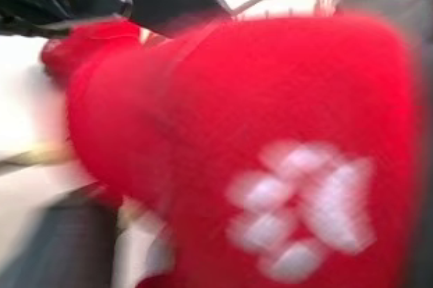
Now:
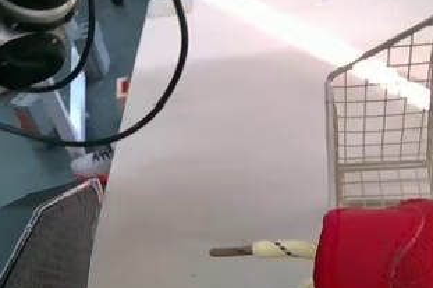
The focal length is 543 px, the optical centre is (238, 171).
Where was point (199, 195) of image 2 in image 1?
[47, 189]
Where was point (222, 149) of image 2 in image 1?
hidden
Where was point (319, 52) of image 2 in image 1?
hidden
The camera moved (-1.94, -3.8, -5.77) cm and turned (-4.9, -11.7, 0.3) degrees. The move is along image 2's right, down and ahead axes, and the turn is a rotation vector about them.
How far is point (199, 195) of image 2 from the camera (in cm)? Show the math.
In image 1: (47, 189)
Lens distortion: small
With the camera's turn undone = (47, 189) rotated by (4.9, 11.7, -0.3) degrees = (165, 143)
Parallax in y = 143 − 195 = -52 px
Pixels from centre = 143 − 171 = -28 px
Depth = (focal length × move down − pixels from centre × move ahead) / parallax = (543 × (-3.8) − (-28) × (-5.77)) / (-52) = (-2063.4 − 161.56) / (-52) = -2224.96 / (-52) = 42.8 cm
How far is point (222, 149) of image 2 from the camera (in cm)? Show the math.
In image 1: hidden, so can't triangulate
Depth ≈ 46.7 cm
